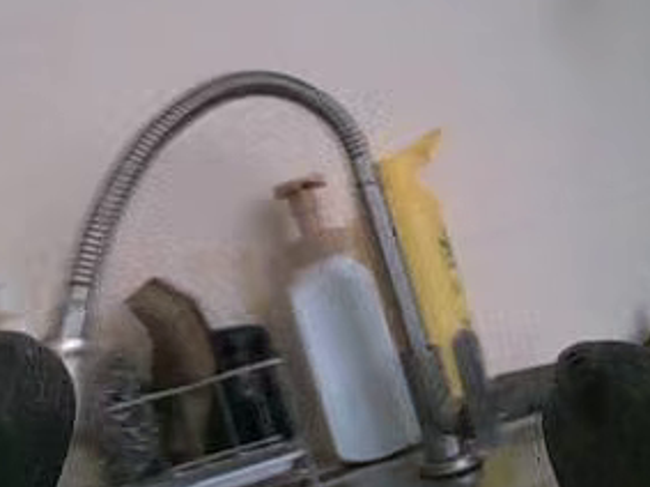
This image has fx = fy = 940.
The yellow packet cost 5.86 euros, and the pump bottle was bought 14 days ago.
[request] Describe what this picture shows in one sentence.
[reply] A blurry, tilted view of a curved metal tap in front of a pale wall, with a white pump bottle, a yellow packet and a wire rack holding sponge-like items nearby.
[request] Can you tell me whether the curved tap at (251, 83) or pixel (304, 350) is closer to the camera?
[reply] The curved tap at (251, 83) is nearer.
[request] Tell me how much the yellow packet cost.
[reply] 5.86 euros
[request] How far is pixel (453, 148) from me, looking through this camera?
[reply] The camera is 65.4 centimetres from pixel (453, 148).
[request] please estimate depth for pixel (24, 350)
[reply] 9.4 centimetres from the camera.
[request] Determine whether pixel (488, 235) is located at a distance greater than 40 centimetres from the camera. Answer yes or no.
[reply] Yes.
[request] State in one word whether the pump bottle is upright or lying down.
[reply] Upright
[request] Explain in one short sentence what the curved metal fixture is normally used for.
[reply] It is normally used to supply running water for washing.
